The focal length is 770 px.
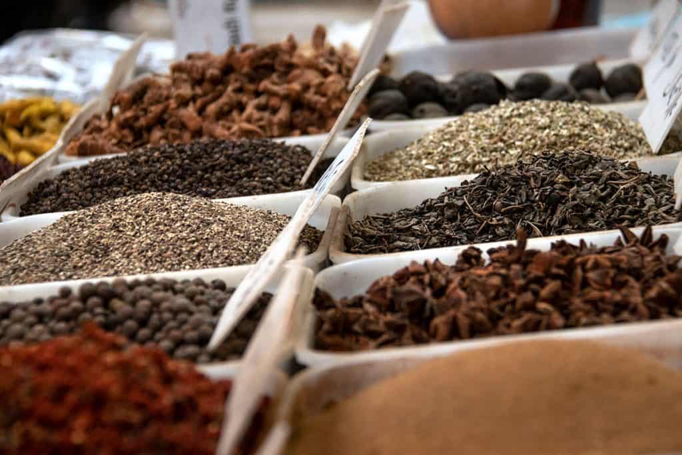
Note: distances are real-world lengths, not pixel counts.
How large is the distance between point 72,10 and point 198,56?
291 cm

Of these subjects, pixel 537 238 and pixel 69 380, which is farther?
pixel 537 238

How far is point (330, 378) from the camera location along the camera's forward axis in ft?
3.47

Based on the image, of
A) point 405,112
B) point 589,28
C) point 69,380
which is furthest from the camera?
point 589,28

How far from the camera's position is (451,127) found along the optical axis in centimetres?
209

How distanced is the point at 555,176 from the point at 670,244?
315 mm

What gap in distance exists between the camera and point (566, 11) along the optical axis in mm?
3928

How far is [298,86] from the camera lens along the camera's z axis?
232 cm

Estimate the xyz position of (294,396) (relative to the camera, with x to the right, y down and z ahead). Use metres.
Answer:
(-0.06, 0.22, 1.01)

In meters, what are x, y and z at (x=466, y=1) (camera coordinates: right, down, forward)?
(0.49, -0.89, 3.04)

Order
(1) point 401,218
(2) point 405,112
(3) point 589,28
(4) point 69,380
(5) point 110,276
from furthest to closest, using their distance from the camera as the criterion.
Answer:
(3) point 589,28, (2) point 405,112, (1) point 401,218, (5) point 110,276, (4) point 69,380

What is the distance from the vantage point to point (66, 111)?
2.54 m

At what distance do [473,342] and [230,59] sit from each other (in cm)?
162

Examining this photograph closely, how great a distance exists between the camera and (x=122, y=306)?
1.23 m

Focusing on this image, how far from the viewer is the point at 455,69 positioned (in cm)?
308

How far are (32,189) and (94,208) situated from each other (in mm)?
430

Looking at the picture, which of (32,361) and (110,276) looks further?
(110,276)

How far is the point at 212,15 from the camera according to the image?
2734 mm

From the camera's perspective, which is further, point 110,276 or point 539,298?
point 110,276

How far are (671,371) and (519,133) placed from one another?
1.04 meters

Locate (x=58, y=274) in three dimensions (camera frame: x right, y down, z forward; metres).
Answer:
(-0.54, 0.09, 1.47)

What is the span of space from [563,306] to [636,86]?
1581 mm

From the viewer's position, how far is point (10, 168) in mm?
2137
